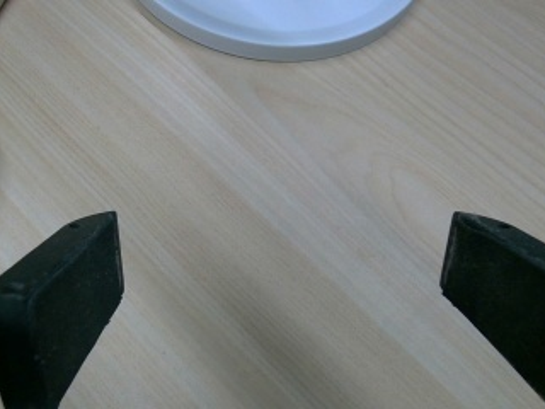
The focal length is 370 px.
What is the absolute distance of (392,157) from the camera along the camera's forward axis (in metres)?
0.205

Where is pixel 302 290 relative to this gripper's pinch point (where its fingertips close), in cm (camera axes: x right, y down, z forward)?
(1.2, 3.4, 6.3)

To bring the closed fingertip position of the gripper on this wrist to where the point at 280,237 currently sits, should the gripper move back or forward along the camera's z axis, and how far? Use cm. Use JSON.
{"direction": "forward", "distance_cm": 7.0}

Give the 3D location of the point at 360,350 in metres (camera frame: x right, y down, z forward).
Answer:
(0.040, 0.066, 0.171)

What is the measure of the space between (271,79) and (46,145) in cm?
12.5

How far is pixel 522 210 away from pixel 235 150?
0.156 m

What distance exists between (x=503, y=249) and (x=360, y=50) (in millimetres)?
178

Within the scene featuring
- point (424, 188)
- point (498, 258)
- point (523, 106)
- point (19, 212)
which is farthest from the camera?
point (523, 106)

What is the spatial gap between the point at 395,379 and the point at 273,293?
6.6 centimetres

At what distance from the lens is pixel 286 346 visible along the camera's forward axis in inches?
6.57

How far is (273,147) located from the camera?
7.76 inches

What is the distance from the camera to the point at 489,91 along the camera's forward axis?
0.228 metres

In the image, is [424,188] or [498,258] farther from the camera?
[424,188]

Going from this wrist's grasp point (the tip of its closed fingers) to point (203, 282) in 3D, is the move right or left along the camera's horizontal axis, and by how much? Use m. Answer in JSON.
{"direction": "left", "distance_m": 0.034}

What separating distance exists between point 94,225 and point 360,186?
14.4 centimetres

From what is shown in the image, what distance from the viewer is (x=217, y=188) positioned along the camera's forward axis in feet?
0.609

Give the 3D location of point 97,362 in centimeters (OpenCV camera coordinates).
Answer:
(-7.5, 6.8, 15.3)

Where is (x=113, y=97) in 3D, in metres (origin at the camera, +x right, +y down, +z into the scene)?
(-0.086, -0.057, 0.194)

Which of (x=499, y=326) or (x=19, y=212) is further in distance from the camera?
(x=19, y=212)

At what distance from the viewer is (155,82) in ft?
0.656

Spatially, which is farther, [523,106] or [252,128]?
[523,106]

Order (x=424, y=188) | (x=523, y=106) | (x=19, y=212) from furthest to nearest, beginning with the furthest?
1. (x=523, y=106)
2. (x=424, y=188)
3. (x=19, y=212)

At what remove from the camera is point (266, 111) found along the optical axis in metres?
0.203

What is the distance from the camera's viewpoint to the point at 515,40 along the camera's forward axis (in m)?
0.244

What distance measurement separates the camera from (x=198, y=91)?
202mm

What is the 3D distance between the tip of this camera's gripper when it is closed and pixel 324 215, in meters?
0.080
